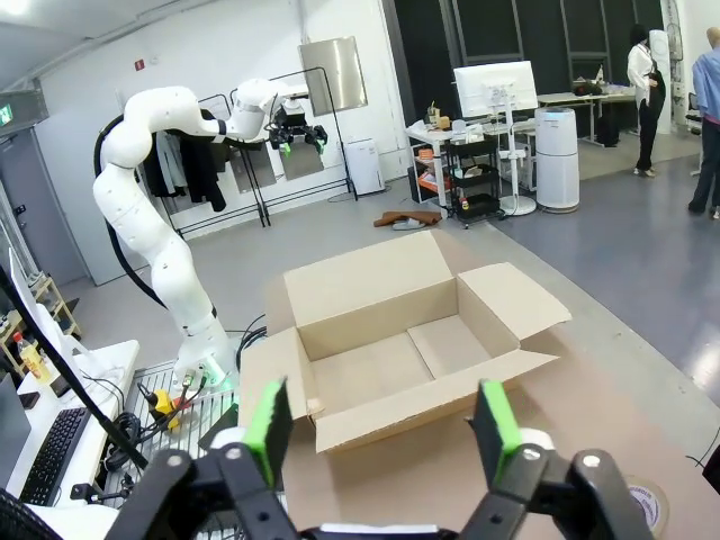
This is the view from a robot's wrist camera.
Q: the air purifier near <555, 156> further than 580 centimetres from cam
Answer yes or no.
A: no
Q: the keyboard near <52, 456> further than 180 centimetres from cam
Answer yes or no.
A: no
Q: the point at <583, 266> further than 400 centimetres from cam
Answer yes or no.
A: no
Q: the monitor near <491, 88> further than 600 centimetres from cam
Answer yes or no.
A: no
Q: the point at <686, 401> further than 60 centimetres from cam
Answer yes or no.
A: yes
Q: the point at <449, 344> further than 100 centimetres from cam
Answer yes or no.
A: no
